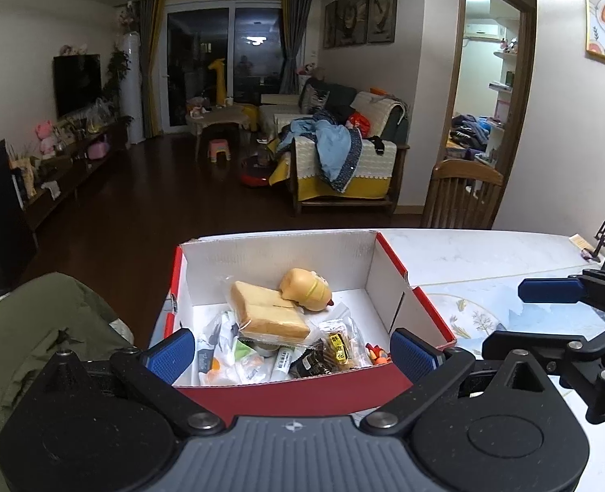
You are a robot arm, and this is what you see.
farther target (the red cardboard box at <296, 390>, the yellow plush toy at <306, 290>)	The yellow plush toy.
farther target (the spot at <304, 202>, the white marble table at <499, 256>)	The spot at <304, 202>.
farther target (the spot at <428, 52>, the spot at <85, 182>)	The spot at <85, 182>.
farther target (the spot at <494, 306>, the spot at <182, 83>)	The spot at <182, 83>.
farther target (the spot at <213, 186>, the spot at <381, 360>)	The spot at <213, 186>.
Distance (the white marble table at <499, 256>, the red cardboard box at <296, 390>)	60.8 cm.
the yellow plush toy at <306, 290> to the spot at <182, 83> straight line	479.5 cm.
